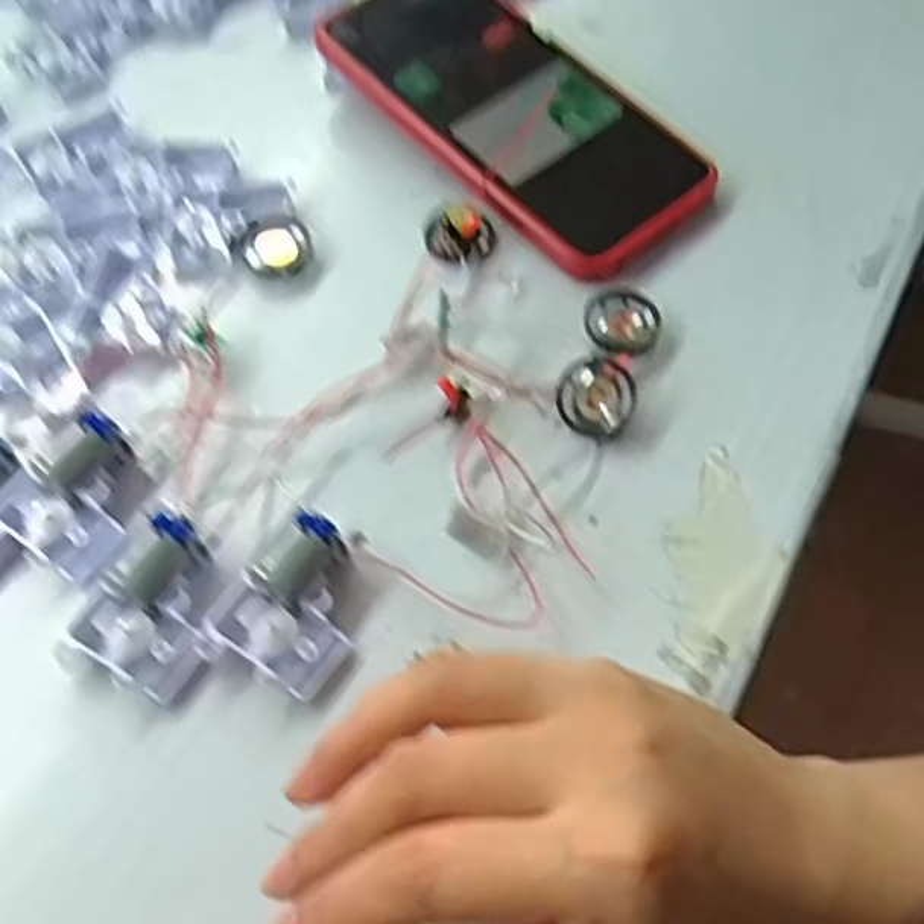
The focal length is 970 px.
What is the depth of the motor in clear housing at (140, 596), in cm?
28.0
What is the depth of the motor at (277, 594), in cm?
28.1
